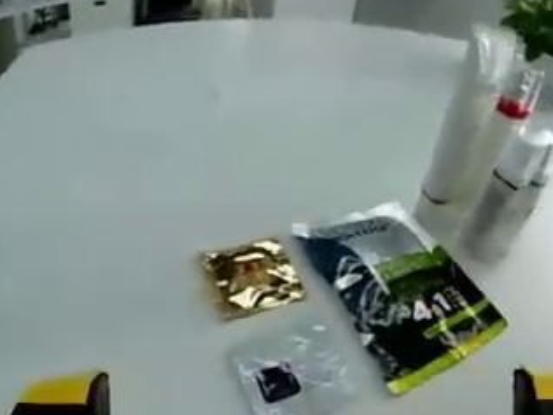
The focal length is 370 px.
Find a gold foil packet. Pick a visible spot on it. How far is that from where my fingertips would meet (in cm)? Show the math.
Where the fingertips would meet: at (293, 360), depth ≈ 12.4 cm
Gold foil packet: at (254, 275), depth ≈ 26.5 cm
Ahead = object depth − fingertip depth = 26.5 − 12.4 = 14.1 cm
Right of the fingertips ≈ -3.1 cm
Down from the fingertips ≈ -0.8 cm
Total distance = √(ahead² + right² + down²) = √(14.1² + (-3.1)² + (-0.8)²) = 14.5 cm
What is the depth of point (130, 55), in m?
0.650
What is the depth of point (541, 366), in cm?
22.2
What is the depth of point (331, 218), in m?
0.325
